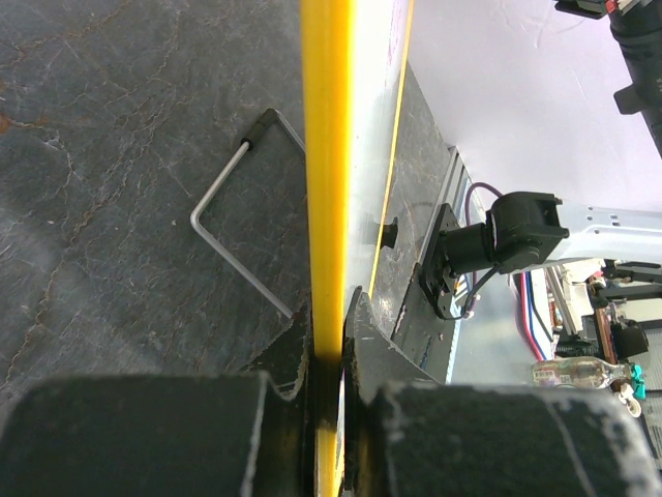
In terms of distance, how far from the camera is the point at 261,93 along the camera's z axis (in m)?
0.331

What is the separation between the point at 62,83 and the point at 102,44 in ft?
0.132

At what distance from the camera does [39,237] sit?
0.176 metres

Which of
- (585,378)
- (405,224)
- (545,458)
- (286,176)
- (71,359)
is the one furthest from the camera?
(585,378)

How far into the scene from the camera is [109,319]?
0.191 metres

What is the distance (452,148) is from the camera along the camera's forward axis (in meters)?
0.780

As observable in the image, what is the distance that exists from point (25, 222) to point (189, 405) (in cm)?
18.8

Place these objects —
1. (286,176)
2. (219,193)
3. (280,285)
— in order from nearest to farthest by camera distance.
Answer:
1. (219,193)
2. (280,285)
3. (286,176)

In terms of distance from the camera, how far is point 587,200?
0.772m

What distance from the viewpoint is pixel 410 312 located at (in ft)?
1.483

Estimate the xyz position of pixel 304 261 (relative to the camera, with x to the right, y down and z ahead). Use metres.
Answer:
(-0.026, 0.010, 0.323)

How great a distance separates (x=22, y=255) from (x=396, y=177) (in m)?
0.416

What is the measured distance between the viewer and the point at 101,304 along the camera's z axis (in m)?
0.190

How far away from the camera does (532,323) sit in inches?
35.05

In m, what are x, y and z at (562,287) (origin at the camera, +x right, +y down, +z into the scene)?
(0.790, 0.133, 1.416)

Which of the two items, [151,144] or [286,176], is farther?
[286,176]

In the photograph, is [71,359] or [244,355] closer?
[71,359]

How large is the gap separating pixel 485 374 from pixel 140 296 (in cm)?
54.1

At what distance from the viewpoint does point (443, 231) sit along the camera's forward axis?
1.889ft

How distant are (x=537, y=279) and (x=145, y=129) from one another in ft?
3.424

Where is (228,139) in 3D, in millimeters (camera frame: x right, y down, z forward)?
(-77, -78, 286)

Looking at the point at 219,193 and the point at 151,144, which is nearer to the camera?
the point at 151,144

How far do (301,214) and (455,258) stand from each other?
0.281 meters
